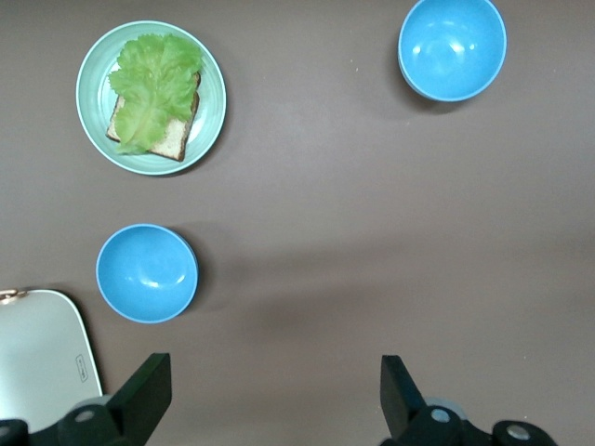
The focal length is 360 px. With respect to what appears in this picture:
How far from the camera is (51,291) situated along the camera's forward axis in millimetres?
511

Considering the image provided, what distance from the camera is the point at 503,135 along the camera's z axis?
0.503 meters

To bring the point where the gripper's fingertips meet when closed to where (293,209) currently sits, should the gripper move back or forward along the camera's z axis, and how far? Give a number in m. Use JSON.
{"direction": "forward", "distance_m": 0.351}

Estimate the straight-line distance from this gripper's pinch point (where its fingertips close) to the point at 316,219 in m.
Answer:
0.361

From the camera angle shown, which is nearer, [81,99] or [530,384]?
[81,99]

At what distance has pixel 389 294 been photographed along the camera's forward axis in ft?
1.738

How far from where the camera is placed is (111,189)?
0.511 metres

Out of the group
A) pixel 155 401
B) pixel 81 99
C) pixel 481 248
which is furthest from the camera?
pixel 481 248

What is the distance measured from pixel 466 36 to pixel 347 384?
519 mm

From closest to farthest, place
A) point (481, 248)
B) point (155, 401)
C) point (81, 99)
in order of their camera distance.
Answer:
point (155, 401)
point (81, 99)
point (481, 248)

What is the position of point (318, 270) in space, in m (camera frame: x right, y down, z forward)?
(0.026, 0.064, 0.525)

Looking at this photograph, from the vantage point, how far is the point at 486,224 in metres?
0.518

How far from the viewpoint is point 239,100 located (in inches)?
19.56

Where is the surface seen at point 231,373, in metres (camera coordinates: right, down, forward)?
(-0.104, 0.221, 0.544)

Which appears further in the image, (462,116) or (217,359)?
(217,359)

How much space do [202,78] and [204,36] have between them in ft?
0.197

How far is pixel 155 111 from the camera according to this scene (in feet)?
1.539

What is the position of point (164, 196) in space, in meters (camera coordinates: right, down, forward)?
(-0.194, -0.044, 0.513)

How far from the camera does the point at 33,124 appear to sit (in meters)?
0.500

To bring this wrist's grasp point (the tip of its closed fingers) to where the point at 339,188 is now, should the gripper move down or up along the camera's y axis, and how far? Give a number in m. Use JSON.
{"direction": "up", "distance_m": 0.117}

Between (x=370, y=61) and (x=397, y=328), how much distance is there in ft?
1.259

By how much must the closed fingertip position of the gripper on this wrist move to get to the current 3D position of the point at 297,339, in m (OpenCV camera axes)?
(0.007, 0.106, 0.374)

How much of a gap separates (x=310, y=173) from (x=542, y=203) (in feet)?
1.108

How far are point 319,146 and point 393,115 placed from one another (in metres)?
0.112

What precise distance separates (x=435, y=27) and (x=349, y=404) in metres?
0.553

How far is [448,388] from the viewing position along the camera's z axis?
0.548 m

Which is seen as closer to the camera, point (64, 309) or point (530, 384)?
point (64, 309)
